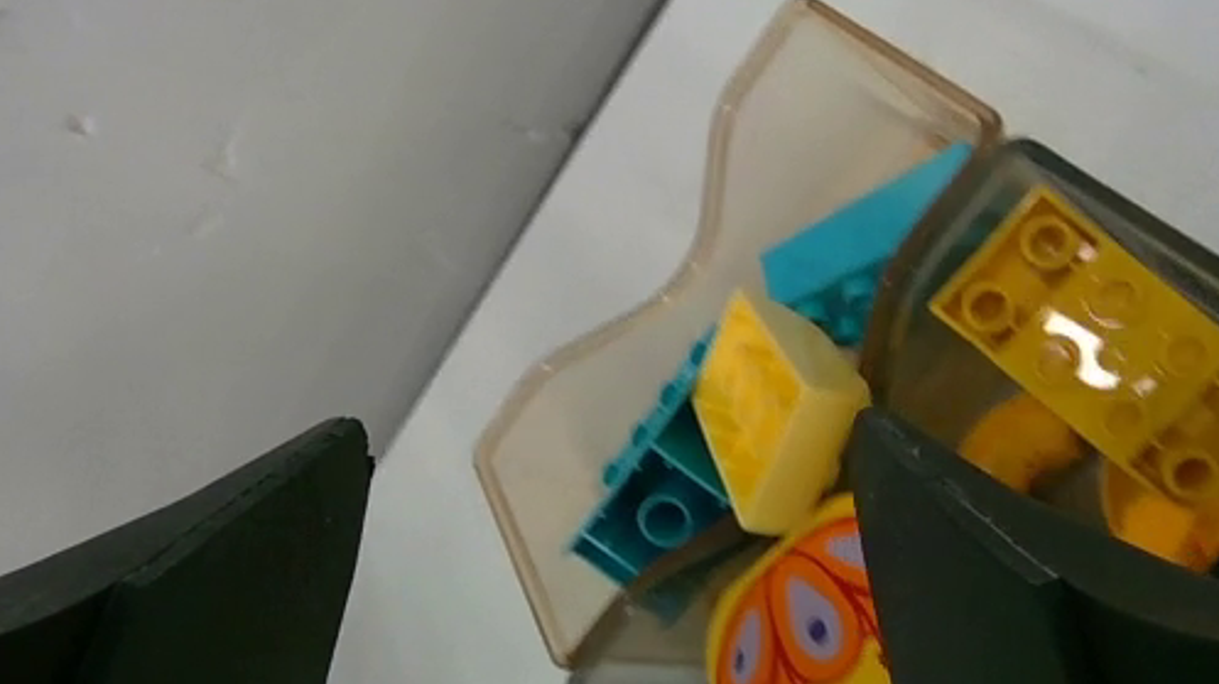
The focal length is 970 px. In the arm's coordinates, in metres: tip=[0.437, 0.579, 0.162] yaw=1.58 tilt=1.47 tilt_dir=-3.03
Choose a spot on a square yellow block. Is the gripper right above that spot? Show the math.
Square yellow block: at (776, 400)
Where the gripper would land: (1001, 590)
Error right in the picture ~ -0.006 m
Error up in the picture ~ 0.025 m
Picture right, in the arm's axes = (cos(yaw), sin(yaw)) = (cos(1.58), sin(1.58)) = (-0.009, 1.000)
Picture up, in the arm's axes = (-sin(yaw), cos(yaw)) = (-1.000, -0.009)
Move = error right * picture right + error up * picture up = -0.006 * (-0.009, 1.000) + 0.025 * (-1.000, -0.009) = (-0.025, -0.006) m
New position = tip + move = (0.437, 0.579) + (-0.025, -0.006) = (0.412, 0.573) m
Distance to move = sqrt((-0.025)**2 + (-0.006)**2) = 0.026 m
Lined up (within 0.02 m)? 0.026 >= 0.02, so no
